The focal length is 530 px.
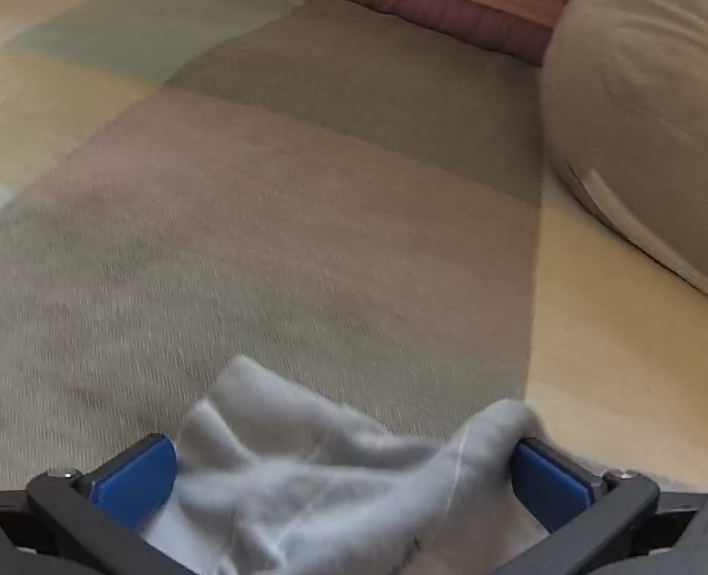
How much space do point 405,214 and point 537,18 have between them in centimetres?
33.0

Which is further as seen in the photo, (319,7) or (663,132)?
(319,7)

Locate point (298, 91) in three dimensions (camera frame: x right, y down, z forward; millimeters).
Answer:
(-35, -125, 317)

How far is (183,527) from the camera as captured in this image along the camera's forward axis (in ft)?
0.42

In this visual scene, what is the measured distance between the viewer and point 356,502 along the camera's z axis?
5.16 inches

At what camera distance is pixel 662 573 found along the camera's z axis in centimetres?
5.5

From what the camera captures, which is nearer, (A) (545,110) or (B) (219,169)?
(B) (219,169)

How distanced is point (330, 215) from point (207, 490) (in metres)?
0.14

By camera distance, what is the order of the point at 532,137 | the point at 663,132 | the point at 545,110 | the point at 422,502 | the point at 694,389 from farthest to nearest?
1. the point at 532,137
2. the point at 545,110
3. the point at 663,132
4. the point at 694,389
5. the point at 422,502

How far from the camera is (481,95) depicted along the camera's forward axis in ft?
1.23

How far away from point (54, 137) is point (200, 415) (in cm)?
18.7

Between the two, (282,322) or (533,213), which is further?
(533,213)

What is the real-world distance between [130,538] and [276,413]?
0.302ft

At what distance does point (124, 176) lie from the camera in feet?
0.75

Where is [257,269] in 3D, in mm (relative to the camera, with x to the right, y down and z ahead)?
(-38, -7, 203)

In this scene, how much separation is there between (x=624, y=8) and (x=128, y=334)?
33.1cm

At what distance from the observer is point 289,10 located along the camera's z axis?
0.43 metres

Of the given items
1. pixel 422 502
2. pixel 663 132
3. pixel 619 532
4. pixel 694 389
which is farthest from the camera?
pixel 663 132

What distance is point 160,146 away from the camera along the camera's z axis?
9.80 inches

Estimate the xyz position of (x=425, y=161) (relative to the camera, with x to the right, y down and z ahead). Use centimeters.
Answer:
(4.0, -7.1, 28.5)

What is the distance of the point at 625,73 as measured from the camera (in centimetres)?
25.3

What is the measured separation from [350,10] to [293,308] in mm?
394

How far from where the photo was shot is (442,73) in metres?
0.39
